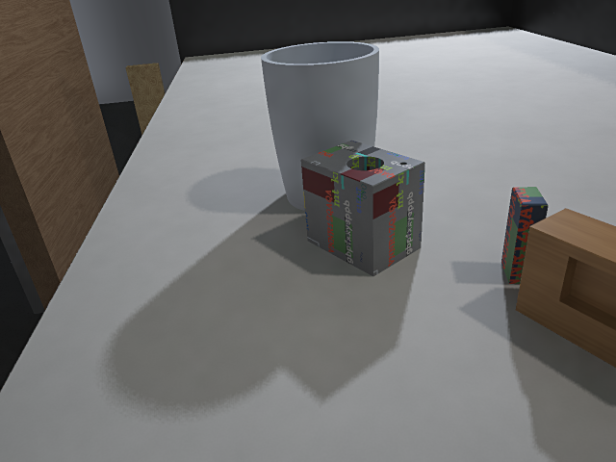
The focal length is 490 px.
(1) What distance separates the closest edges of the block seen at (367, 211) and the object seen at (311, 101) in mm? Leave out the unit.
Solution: 8
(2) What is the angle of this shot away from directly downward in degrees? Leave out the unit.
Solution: 60
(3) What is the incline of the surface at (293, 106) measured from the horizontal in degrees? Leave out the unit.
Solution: 88
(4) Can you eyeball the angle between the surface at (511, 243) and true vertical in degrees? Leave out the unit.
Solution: 1
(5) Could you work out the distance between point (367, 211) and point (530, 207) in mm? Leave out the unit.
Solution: 89
